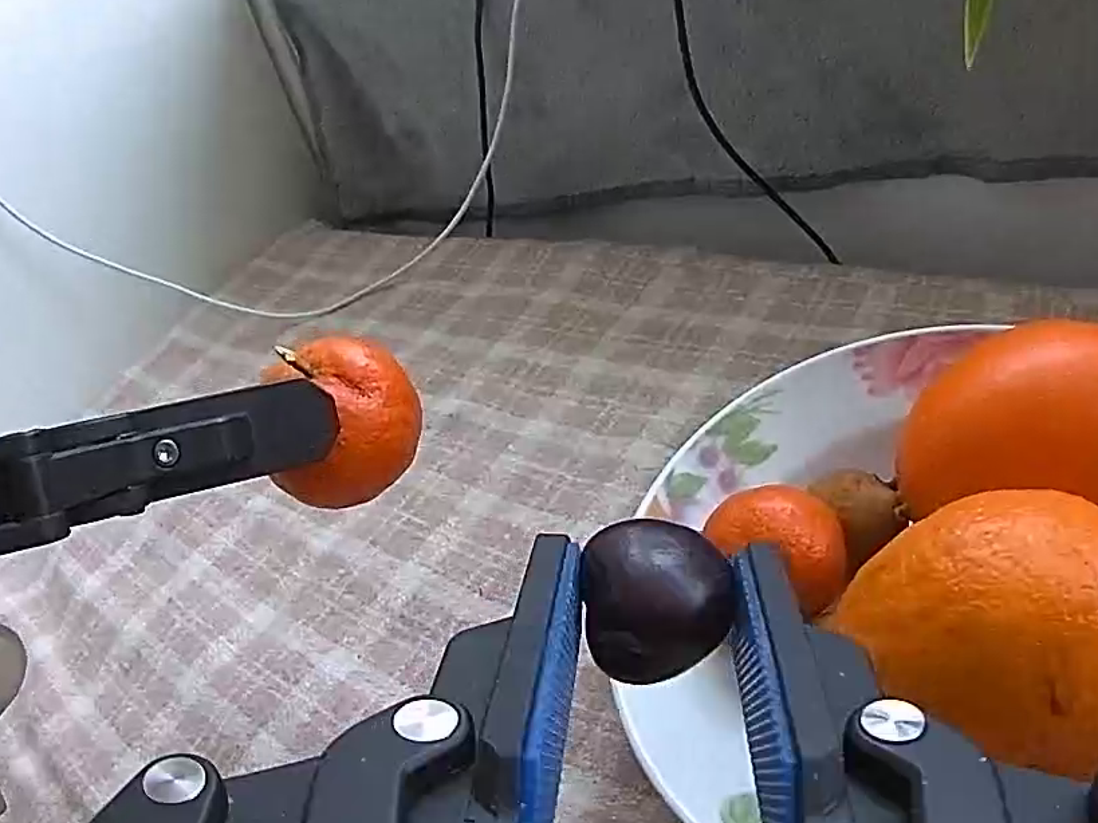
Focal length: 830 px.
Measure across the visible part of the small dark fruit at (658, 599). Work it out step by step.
True size ≈ 2.4 cm
Edges: (658, 520), (658, 681)
Size in the image = 681 - 520 = 161 px
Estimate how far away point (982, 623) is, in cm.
12.4
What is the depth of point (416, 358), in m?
0.372
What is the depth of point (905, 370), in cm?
24.6
